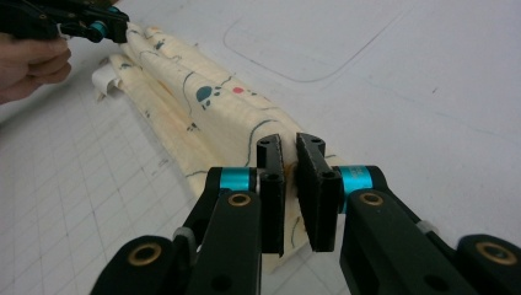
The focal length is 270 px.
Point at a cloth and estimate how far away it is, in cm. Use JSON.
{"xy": [210, 117], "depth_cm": 16.4}
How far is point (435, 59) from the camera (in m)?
0.163
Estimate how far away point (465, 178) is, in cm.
12.2
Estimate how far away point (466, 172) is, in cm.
12.3
